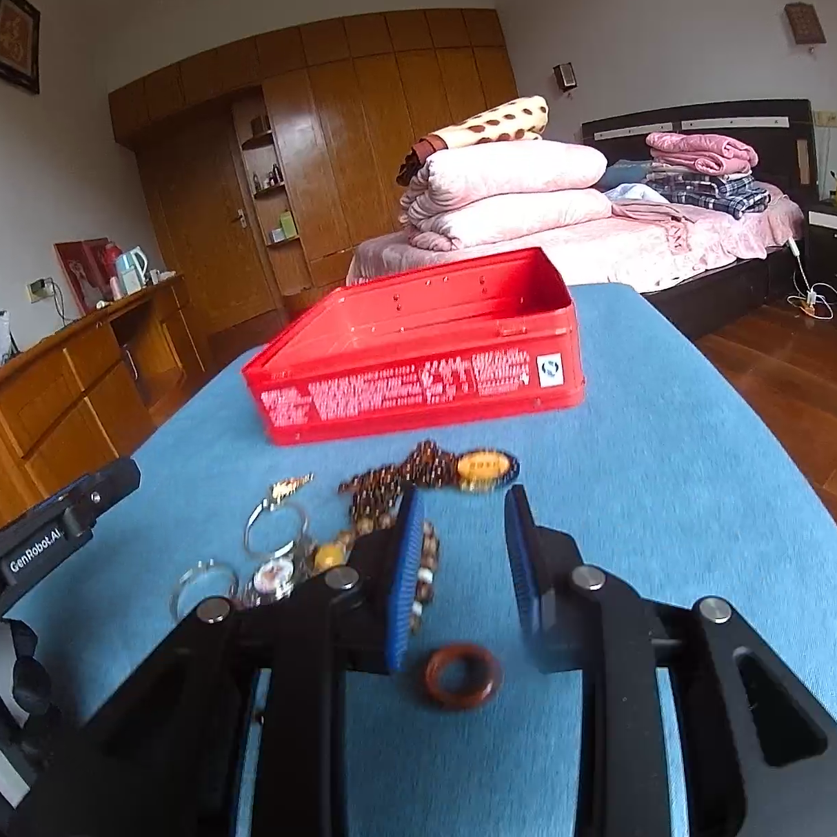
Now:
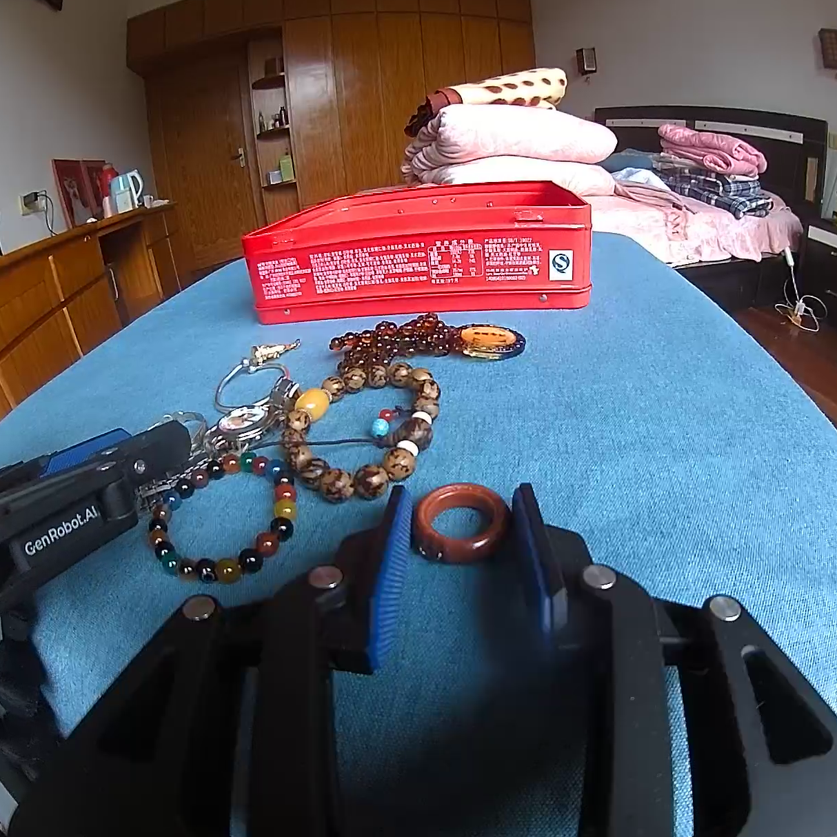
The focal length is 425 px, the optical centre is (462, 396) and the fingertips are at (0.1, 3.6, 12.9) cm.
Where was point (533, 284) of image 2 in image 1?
[526, 391]
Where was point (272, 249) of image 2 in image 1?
[272, 381]
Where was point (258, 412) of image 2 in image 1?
[285, 565]
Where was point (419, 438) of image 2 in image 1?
[423, 597]
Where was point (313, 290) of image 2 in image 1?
[317, 416]
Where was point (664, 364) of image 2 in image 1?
[654, 474]
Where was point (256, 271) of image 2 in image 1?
[262, 401]
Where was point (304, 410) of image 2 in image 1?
[323, 565]
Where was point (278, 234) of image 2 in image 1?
[275, 368]
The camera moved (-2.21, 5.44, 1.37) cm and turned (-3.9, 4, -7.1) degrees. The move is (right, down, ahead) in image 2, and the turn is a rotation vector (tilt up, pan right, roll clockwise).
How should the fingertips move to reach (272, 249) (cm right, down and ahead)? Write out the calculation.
Same point in image 1: (272, 381)
Lens distortion: too large to triangulate
Depth: about 26.1 cm
Right of the camera: about -13.1 cm
Down from the camera: about -10.2 cm
From the fingertips = (right, down, depth) - fingertips = (-13.1, -10.2, 26.1) - (0.1, 3.6, 12.9) = (-13.2, -13.8, 13.2) cm
Between the fingers? no
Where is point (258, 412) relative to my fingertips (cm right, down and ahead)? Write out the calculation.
Same point in image 1: (285, 565)
Lens distortion: too large to triangulate
Depth: about 17.6 cm
Right of the camera: about -9.2 cm
Down from the camera: about 0.7 cm
From the fingertips = (right, down, depth) - fingertips = (-9.2, 0.7, 17.6) - (0.1, 3.6, 12.9) = (-9.3, -2.9, 4.7) cm
Between the fingers? no
